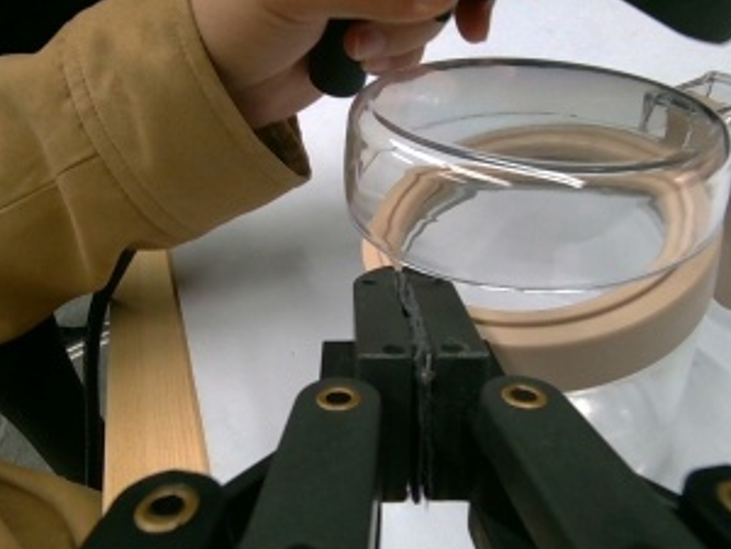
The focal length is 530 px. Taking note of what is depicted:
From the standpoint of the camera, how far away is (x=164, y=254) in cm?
32.0

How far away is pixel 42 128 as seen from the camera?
0.648 feet

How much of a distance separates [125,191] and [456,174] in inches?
5.86

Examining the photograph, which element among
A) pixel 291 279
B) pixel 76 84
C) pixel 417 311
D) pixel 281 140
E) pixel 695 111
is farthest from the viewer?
pixel 291 279

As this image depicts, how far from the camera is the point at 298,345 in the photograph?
23.8 cm

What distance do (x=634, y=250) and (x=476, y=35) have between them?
11.8 cm

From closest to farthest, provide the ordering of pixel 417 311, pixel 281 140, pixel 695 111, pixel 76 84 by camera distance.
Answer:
pixel 417 311 → pixel 695 111 → pixel 76 84 → pixel 281 140

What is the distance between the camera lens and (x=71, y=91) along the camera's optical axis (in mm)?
192

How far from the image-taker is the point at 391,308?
0.092 m

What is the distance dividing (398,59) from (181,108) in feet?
0.276

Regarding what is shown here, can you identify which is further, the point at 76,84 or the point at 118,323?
the point at 118,323

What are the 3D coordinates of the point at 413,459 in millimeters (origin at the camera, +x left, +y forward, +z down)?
(-7, 79, 28)

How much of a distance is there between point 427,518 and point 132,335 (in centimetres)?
18.6

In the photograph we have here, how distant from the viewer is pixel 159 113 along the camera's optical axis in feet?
0.619

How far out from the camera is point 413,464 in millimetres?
79

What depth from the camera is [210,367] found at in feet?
0.794

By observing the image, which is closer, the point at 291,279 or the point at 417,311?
the point at 417,311

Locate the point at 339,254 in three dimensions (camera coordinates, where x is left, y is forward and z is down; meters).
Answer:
(0.013, 0.276, -0.010)

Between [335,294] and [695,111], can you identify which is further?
[335,294]

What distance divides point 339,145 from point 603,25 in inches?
8.55

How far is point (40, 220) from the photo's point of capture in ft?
0.695

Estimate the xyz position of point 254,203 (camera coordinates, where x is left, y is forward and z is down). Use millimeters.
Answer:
(48, 226, -30)

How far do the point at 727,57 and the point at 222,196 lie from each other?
0.308 m
